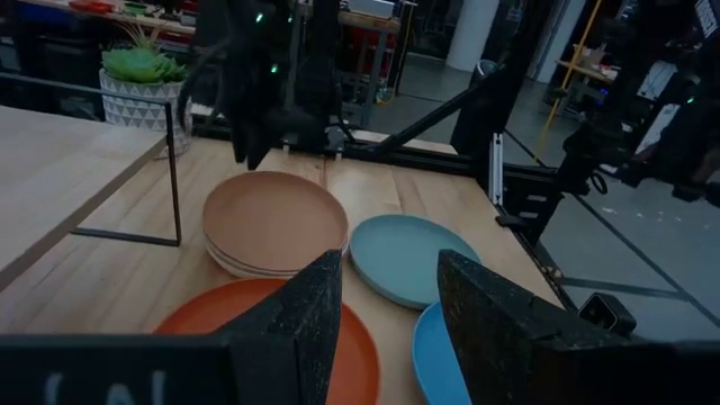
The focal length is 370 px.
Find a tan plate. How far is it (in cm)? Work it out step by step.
Position in the image: (259, 226)
Opposite edges: (203, 209), (346, 233)
Size in the image = sqrt((346 - 203)**2 + (233 - 209)**2) = 145 px
Real size ~ 18.0 cm
Depth = focal length * real size / size in the image = 370 * 18.0 / 145 = 45.9 cm
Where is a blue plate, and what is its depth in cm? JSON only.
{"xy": [398, 242], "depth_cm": 53.9}
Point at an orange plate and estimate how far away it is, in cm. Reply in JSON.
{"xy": [226, 302], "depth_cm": 36.5}
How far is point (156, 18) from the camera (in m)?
2.299
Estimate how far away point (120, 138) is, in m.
0.339
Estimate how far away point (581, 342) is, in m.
0.057
